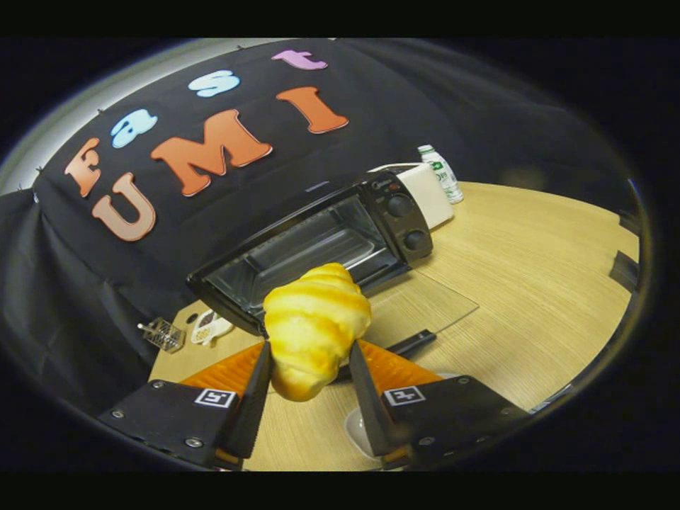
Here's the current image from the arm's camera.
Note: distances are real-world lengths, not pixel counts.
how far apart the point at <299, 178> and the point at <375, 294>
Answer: My estimate is 589 mm.
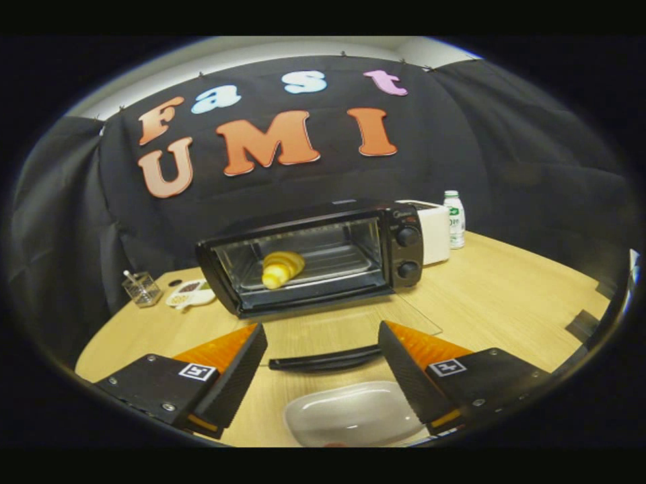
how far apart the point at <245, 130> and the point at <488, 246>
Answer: My estimate is 988 mm.
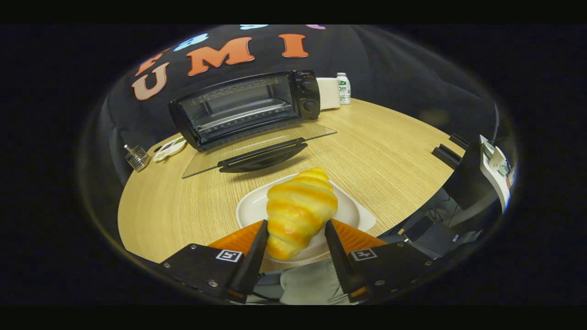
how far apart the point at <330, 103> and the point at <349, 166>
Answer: My estimate is 357 mm.
